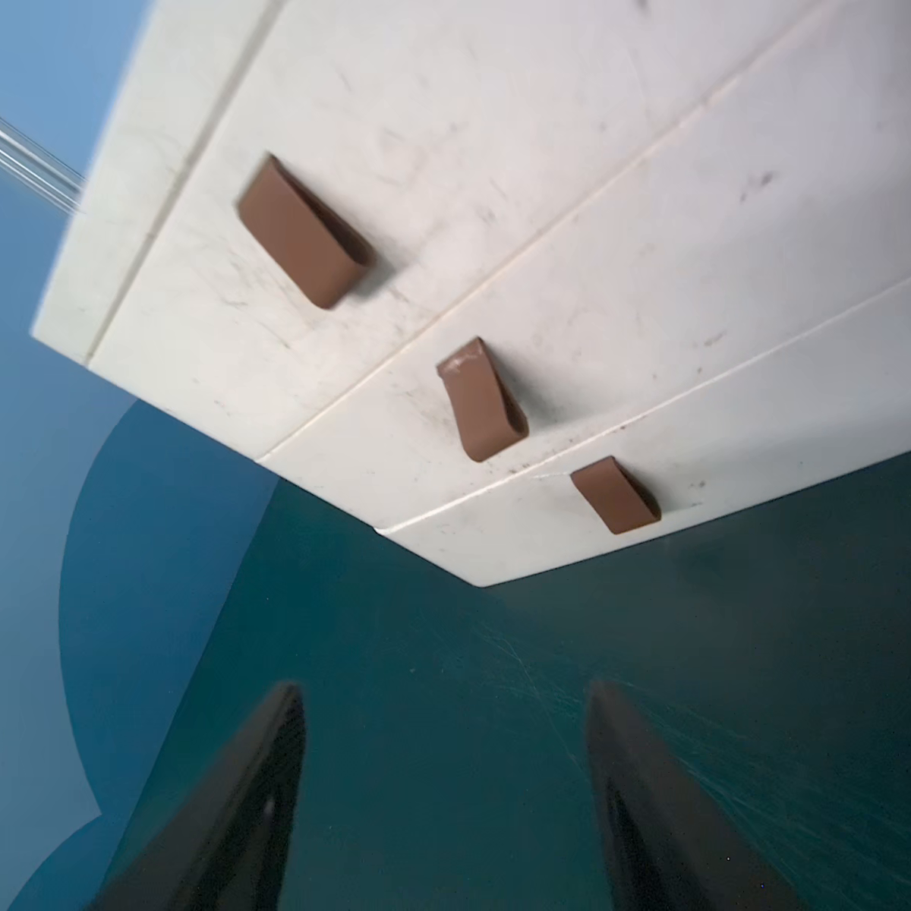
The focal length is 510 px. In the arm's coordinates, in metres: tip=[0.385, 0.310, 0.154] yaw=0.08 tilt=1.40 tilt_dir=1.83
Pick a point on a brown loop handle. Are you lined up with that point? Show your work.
Brown loop handle: pixel (306, 234)
Spot straight below the gripper: (780, 871)
Offset right in the picture ≈ 0.011 m, after correcting for the viewing angle (in raw pixels, the point is left of the landing spot)
Offset up in the picture ≈ 0.089 m
Picture right, in the arm's axes = (cos(yaw), sin(yaw)) = (cos(0.08), sin(0.08)) = (0.997, 0.080)
Picture up, in the arm's axes = (-sin(yaw), cos(yaw)) = (-0.080, 0.997)
Move = offset right × picture right + offset up × picture up = 0.011 × (0.997, 0.080) + 0.089 × (-0.080, 0.997) = (0.004, 0.090) m
Target = tip + move = (0.385, 0.310) + (0.004, 0.090) = (0.389, 0.400) m
Distance to move = √(0.004² + 0.090²) = 0.090 m
Lined up (within 0.02 m)? 0.090 ≥ 0.02, so no
